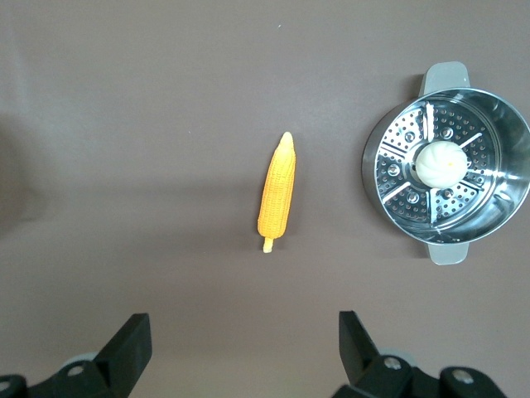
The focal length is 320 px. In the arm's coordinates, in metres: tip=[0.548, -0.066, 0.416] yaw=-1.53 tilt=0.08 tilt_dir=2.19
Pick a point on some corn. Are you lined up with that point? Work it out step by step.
Corn: at (275, 201)
Where the gripper would land: (272, 200)
Gap right in the image ≈ 0.004 m
Gap up in the image ≈ 0.000 m
Image right, in the arm's axes = (cos(yaw), sin(yaw)) = (cos(-1.53), sin(-1.53)) = (0.041, -0.999)
Image up, in the arm's axes = (-sin(yaw), cos(yaw)) = (0.999, 0.041)
Move = gap right × image right + gap up × image up = 0.004 × (0.041, -0.999) + 0.000 × (0.999, 0.041) = (0.000, -0.004) m
Goal = tip + move = (0.548, -0.066) + (0.000, -0.004) = (0.548, -0.070) m
Length of the move = √(0.000² + (-0.004)²) = 0.004 m
Lined up (within 0.02 m)? 0.004 < 0.02, so yes
